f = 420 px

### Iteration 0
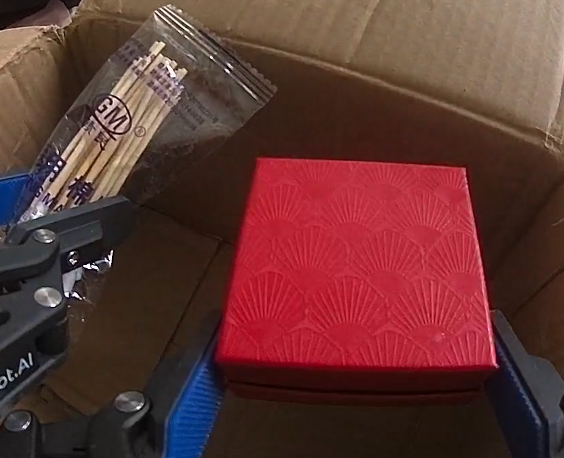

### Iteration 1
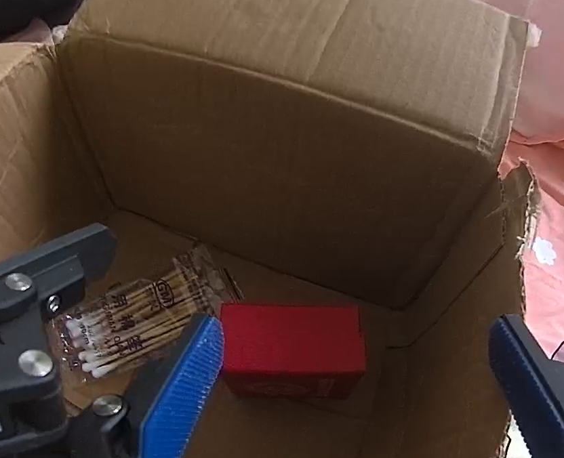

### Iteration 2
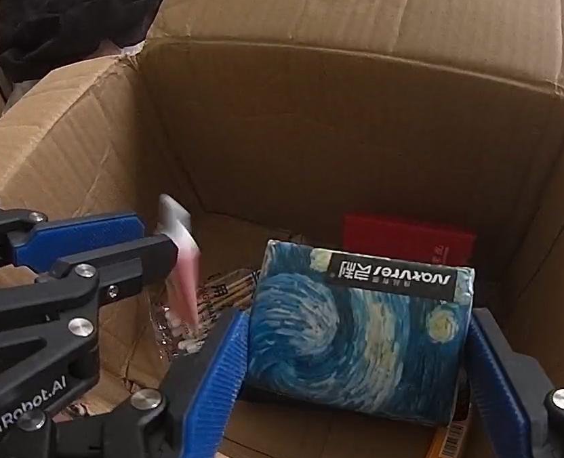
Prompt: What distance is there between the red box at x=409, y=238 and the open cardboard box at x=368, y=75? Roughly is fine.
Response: Approximately 86 mm

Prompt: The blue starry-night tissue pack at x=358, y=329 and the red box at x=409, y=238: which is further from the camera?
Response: The red box

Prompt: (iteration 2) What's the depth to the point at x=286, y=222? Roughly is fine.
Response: Approximately 301 mm

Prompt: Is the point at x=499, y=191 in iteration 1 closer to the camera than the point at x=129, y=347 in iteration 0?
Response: Yes

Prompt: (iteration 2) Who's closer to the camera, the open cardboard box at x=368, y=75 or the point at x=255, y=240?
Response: The open cardboard box at x=368, y=75

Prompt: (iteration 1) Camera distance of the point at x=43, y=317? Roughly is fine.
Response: Approximately 88 mm

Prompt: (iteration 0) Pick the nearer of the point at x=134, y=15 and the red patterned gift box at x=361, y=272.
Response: The red patterned gift box at x=361, y=272

